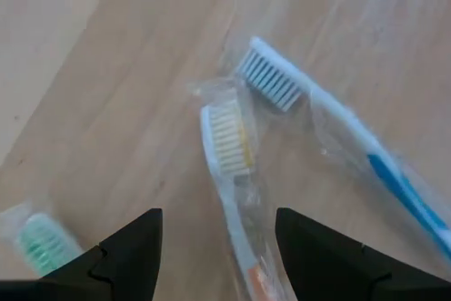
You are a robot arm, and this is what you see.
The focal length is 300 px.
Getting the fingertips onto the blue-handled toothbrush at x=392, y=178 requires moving 6.9 cm right, 1.2 cm up and 1.0 cm forward.
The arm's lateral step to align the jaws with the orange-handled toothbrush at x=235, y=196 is 0.8 cm right.
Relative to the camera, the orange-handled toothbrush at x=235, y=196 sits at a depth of 11.9 cm.
